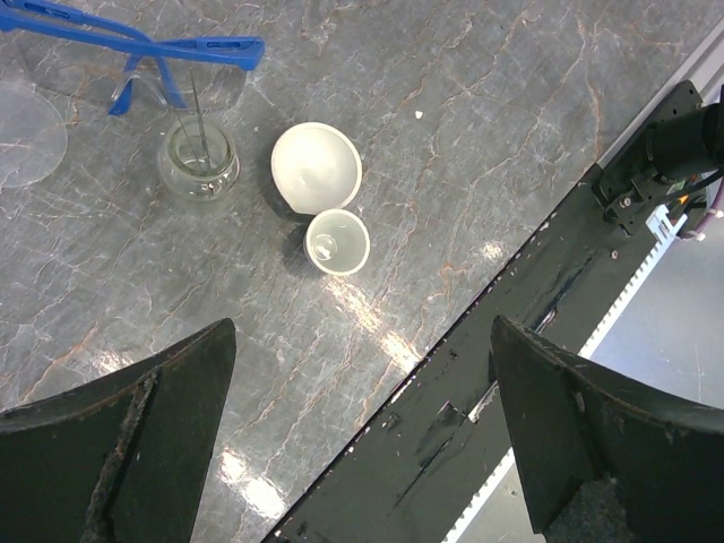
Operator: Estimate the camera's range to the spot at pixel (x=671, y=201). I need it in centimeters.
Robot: It's 47.8 cm away.
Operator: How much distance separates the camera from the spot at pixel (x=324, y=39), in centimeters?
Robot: It's roughly 34.2 cm from the lens.
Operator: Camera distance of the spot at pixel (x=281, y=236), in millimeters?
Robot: 322 mm.
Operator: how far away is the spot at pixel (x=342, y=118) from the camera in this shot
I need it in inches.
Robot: 13.6 in from the camera.
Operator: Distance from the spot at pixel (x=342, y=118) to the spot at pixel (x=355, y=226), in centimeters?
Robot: I'd say 9.7 cm.
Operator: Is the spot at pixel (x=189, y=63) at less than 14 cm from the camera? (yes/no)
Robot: no
